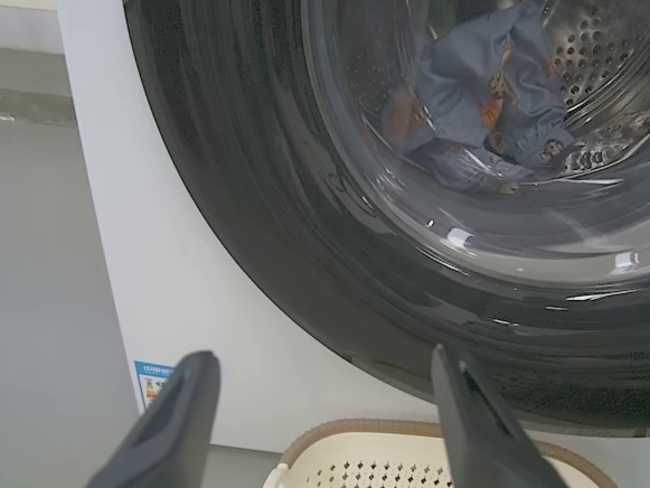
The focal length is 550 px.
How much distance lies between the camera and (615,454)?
48.0 cm

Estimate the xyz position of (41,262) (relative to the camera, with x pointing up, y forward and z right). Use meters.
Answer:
(-0.024, 0.701, -0.360)

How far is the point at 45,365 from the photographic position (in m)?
0.59

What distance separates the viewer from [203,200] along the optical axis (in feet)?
1.10

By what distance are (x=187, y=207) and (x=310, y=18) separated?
0.14 meters

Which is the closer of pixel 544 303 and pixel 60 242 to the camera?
pixel 544 303

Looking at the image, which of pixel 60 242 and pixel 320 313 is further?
pixel 60 242

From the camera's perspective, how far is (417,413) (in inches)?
18.22

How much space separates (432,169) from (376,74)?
0.08 meters

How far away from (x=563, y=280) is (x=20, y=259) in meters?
0.65

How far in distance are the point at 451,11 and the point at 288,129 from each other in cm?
14.4

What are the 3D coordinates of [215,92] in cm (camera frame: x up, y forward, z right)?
(8.2, 30.2, -5.9)

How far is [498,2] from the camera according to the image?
1.183ft

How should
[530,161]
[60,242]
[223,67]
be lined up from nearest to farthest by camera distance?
[223,67], [530,161], [60,242]

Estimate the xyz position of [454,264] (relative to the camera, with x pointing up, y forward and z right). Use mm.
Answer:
(-14, 354, 85)

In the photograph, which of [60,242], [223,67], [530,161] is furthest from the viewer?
[60,242]

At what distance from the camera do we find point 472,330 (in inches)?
14.10

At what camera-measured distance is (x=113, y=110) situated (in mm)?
336

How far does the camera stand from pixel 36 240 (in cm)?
72.9

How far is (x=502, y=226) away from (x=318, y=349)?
0.564 feet

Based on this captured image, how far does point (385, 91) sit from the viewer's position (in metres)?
0.38

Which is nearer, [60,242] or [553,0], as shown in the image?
[553,0]

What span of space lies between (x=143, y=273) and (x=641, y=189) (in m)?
0.36
